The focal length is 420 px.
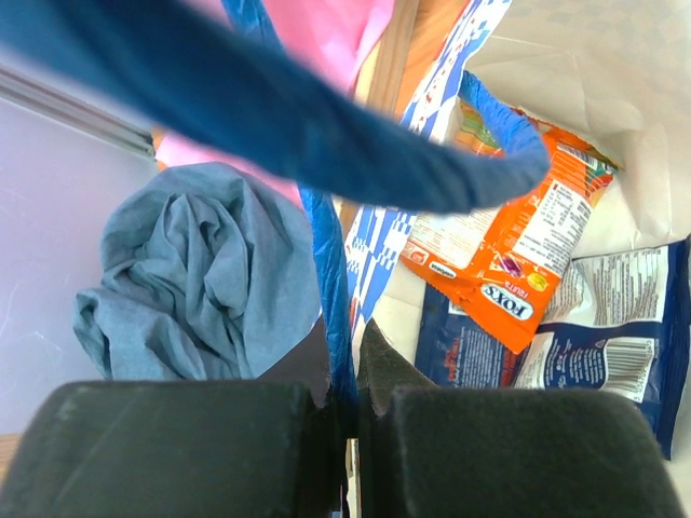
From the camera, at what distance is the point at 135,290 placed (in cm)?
41.0

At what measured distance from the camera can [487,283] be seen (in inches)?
12.89

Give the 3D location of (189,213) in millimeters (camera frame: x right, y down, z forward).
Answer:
(-159, -49, 411)

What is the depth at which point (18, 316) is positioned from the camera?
443mm

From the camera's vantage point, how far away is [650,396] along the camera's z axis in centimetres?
24.3

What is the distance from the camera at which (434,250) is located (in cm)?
34.1

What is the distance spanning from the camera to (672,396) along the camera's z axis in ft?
0.785

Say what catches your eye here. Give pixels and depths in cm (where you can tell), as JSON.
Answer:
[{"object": "blue packet", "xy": [605, 335], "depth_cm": 28.0}, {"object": "orange packet", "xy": [516, 259], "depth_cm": 31.8}, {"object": "blue cord handle", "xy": [324, 140]}]

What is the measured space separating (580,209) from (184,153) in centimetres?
51.1

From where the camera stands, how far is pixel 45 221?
51.6 cm

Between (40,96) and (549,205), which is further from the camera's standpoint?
(40,96)

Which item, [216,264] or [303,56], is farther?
[303,56]

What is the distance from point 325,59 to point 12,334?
0.438 m

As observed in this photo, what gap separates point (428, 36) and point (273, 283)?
11.89 inches

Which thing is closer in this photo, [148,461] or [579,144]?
[148,461]

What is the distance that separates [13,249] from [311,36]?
0.408 meters

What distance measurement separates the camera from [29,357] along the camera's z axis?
1.425 ft

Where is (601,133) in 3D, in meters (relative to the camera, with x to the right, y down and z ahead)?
(0.190, -0.098, 0.317)
